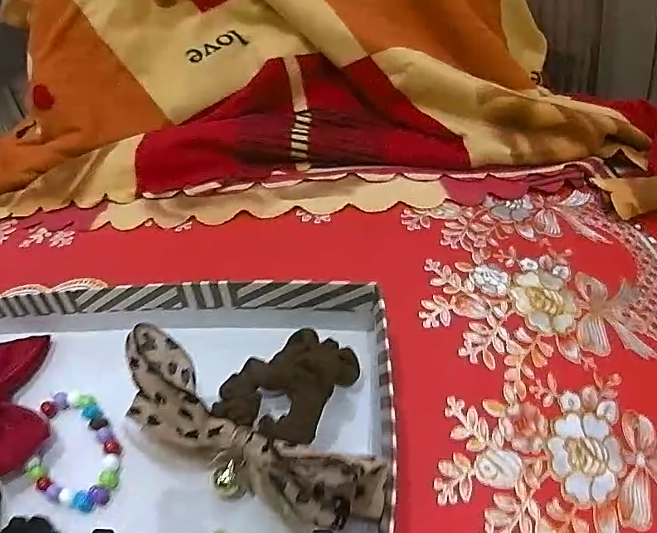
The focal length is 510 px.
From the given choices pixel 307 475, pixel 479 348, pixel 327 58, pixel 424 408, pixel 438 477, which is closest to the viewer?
pixel 307 475

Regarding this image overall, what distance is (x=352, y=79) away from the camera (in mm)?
439

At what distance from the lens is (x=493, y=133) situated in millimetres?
415

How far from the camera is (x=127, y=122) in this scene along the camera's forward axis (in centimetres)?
44.5

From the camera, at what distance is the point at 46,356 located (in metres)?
0.285

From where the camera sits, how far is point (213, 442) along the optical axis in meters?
0.219

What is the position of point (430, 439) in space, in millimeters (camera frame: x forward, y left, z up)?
(243, -54, -83)

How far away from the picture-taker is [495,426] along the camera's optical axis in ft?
0.811

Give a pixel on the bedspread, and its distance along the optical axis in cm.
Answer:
(572, 457), 23.2 cm

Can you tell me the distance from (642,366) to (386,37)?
0.319m

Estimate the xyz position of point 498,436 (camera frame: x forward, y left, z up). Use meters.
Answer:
(0.243, -0.090, -0.080)

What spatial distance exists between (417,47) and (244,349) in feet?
1.046

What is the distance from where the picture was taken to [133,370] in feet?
0.741

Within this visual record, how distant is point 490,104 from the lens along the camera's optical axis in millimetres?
409

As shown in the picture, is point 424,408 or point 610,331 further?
point 610,331

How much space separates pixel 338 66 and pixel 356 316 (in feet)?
0.853

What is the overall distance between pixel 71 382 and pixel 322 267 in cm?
17.5

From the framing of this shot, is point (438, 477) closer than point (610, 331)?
Yes
